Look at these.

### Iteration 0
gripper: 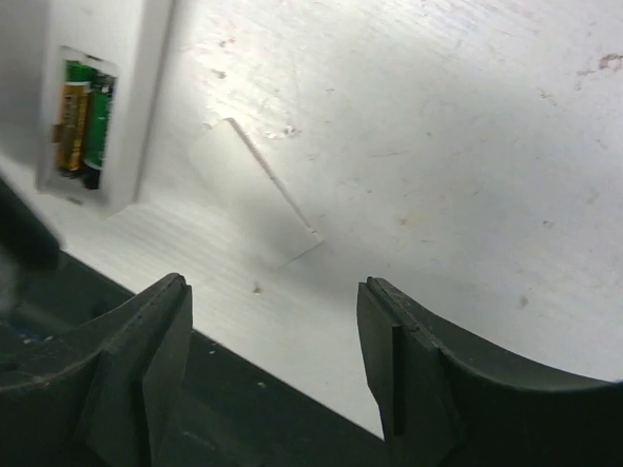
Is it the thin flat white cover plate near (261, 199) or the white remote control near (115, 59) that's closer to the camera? The white remote control.
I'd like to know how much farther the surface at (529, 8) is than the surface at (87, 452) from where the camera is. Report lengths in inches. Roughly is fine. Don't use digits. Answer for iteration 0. Three inches.
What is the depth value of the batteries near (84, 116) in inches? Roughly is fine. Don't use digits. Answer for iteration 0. Seven inches.

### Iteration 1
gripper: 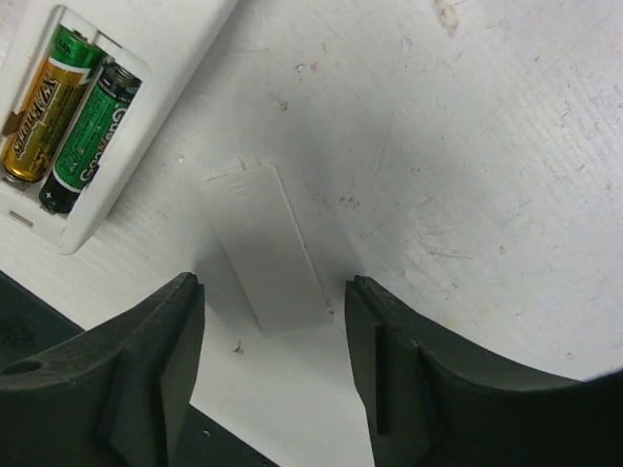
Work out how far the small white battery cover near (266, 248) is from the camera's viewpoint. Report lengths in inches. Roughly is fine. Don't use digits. Six inches.

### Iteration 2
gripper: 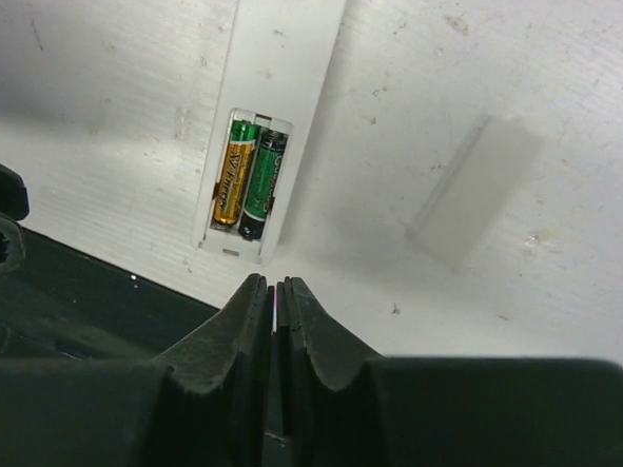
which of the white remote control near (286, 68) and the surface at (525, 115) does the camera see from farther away The surface at (525, 115).
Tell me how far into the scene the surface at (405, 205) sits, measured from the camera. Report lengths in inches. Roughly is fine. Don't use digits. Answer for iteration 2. Eight inches.
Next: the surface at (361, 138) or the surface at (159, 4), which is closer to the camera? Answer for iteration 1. The surface at (159, 4).
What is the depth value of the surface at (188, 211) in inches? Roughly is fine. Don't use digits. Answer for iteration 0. Eight inches.
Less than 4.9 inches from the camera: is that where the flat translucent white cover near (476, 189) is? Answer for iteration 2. No.
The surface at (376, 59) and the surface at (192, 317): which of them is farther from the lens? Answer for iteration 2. The surface at (192, 317).
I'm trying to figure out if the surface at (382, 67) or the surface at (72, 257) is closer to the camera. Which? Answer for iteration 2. The surface at (382, 67).
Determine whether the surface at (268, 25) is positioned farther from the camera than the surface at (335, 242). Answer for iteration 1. No.
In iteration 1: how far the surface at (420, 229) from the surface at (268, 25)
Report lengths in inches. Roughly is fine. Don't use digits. Three inches.
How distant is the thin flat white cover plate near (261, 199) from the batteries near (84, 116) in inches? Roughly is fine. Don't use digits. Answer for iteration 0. Three inches.
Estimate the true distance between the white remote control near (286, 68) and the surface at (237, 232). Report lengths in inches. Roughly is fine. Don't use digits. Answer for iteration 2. Three inches.
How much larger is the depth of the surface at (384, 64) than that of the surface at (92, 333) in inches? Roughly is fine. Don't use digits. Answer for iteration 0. Three inches.
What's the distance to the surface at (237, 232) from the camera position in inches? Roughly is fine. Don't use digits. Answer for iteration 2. Seven inches.
